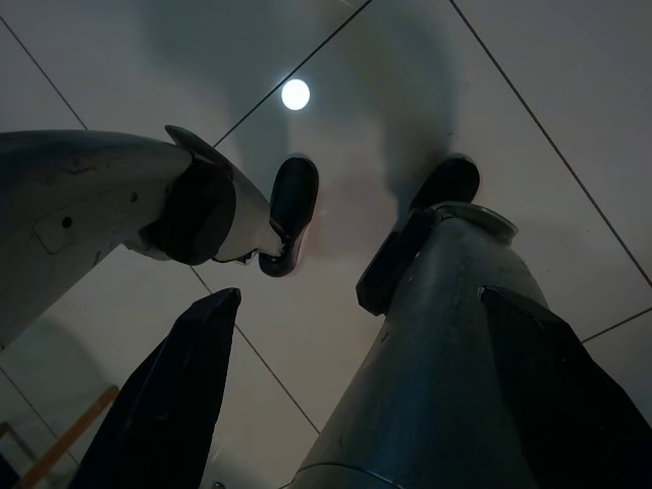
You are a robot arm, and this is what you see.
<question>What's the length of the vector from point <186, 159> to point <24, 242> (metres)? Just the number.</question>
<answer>0.15</answer>
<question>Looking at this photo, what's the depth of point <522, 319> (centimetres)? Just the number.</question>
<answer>9</answer>
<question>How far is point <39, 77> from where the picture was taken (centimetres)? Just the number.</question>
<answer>72</answer>
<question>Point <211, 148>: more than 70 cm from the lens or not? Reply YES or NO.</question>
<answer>NO</answer>
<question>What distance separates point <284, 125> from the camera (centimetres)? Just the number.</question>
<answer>64</answer>
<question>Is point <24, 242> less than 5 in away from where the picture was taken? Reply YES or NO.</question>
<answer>NO</answer>
